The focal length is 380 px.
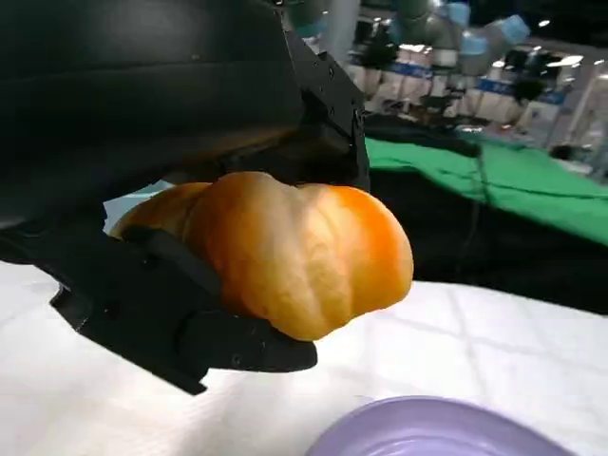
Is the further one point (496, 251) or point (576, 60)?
point (576, 60)

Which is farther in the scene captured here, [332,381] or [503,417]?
[332,381]

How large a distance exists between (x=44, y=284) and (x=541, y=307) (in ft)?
1.693

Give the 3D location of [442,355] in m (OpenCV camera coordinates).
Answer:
(0.115, 0.109, 0.321)

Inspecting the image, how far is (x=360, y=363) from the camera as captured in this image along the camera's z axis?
11.61 inches

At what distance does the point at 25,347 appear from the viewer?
0.248 meters

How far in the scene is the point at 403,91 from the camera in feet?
11.205

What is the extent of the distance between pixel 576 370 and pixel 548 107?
578.5 cm

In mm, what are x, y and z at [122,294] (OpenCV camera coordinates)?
(-39, 14, 78)

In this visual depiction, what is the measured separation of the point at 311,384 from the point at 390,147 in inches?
22.09

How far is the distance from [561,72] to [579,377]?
5819 mm

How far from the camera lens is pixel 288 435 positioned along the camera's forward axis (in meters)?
0.223

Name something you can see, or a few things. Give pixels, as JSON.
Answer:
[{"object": "bread", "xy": [286, 251]}]

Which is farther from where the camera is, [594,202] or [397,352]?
[594,202]

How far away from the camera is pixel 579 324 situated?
1.360 ft

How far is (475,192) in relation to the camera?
0.594 meters

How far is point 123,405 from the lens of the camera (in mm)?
222

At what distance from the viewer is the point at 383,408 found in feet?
0.710
